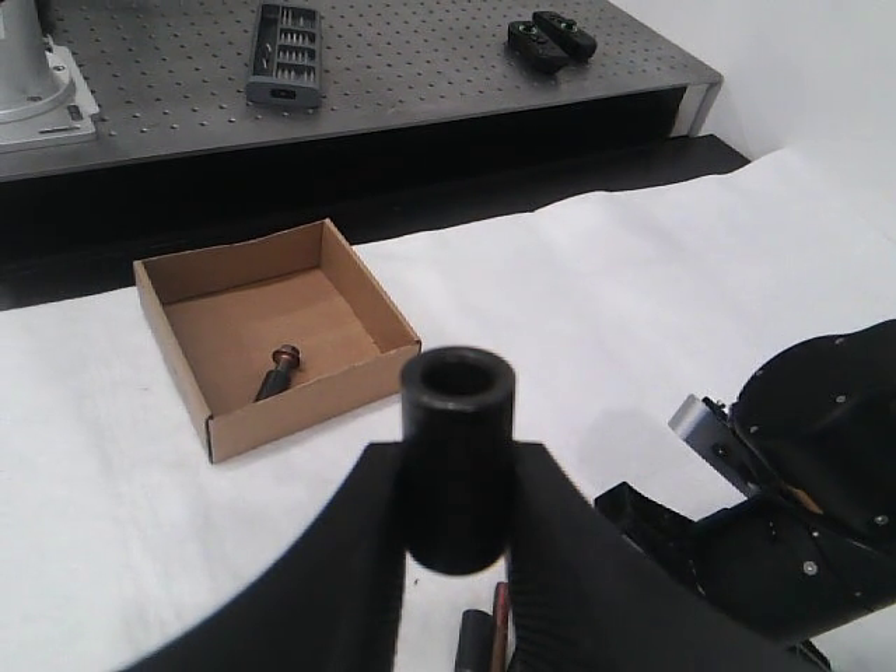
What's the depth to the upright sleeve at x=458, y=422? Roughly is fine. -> Maybe 10 centimeters.
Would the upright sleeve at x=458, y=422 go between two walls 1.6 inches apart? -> yes
